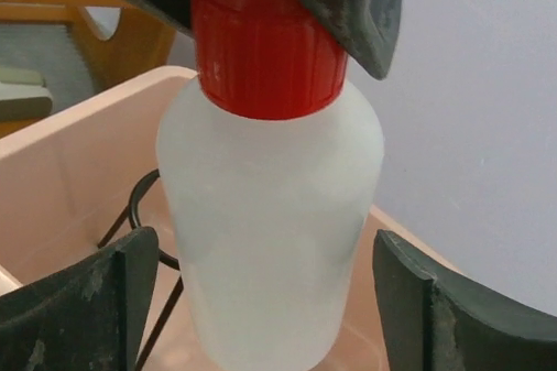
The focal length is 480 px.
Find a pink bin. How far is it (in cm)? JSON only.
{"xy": [15, 207], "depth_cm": 27.5}
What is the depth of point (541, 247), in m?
0.444
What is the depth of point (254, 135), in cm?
10.1
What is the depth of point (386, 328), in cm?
13.2
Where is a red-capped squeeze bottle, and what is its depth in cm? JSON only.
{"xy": [272, 138], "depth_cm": 10.1}
